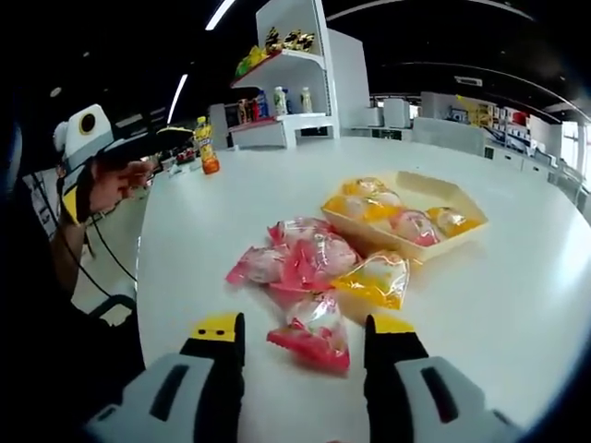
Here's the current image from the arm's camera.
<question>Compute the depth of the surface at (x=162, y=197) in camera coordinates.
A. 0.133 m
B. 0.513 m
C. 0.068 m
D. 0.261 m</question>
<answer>B</answer>
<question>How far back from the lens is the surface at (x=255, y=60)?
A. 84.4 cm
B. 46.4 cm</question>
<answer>A</answer>
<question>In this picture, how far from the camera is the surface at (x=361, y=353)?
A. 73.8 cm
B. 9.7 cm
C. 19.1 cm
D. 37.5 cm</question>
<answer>B</answer>
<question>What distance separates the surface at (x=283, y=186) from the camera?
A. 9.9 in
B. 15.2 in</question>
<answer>B</answer>
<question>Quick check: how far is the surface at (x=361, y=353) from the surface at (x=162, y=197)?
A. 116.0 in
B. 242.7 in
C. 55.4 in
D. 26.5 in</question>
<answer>D</answer>
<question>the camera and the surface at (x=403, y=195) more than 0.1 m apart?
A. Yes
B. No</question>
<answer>A</answer>
